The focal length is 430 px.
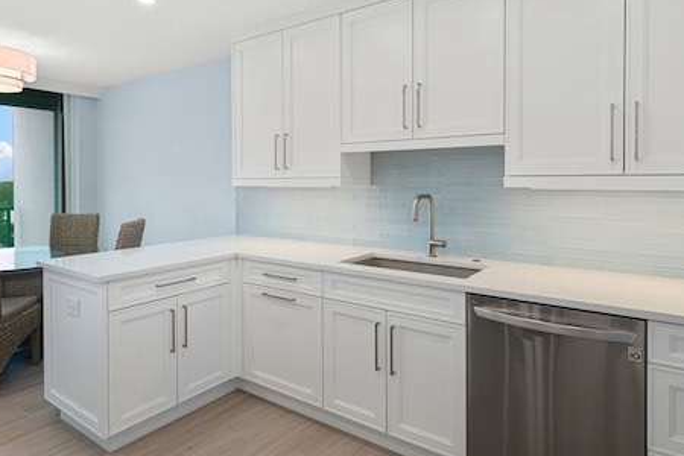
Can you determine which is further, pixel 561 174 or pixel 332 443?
pixel 332 443

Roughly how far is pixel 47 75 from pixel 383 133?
3929mm

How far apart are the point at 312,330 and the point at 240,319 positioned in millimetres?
569

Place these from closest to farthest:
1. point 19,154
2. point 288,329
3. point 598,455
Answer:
1. point 598,455
2. point 288,329
3. point 19,154

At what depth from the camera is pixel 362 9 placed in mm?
2414

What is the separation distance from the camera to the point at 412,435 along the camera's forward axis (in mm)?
2156

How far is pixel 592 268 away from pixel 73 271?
2630mm

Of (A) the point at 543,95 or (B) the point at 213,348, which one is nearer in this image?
(A) the point at 543,95

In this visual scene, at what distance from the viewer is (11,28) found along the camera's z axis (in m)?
2.79

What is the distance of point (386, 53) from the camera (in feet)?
7.73

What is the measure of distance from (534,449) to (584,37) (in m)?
1.74

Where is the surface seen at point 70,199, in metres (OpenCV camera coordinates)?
(-3.27, -0.35, 4.91)

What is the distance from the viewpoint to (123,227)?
9.66 ft

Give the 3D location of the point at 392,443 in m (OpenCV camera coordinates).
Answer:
(0.25, 1.09, 2.28)

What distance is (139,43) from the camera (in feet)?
10.6

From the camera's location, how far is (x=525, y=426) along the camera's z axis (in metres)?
1.85

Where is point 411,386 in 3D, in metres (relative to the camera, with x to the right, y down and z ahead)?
(0.33, 0.76, 2.15)

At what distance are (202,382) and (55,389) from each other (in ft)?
2.67

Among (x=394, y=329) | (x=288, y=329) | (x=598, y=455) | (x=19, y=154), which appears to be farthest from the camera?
(x=19, y=154)

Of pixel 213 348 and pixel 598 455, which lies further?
pixel 213 348

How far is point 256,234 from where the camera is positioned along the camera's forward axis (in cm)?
355

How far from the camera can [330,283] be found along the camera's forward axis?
2365 millimetres

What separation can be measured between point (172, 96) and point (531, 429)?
3997mm
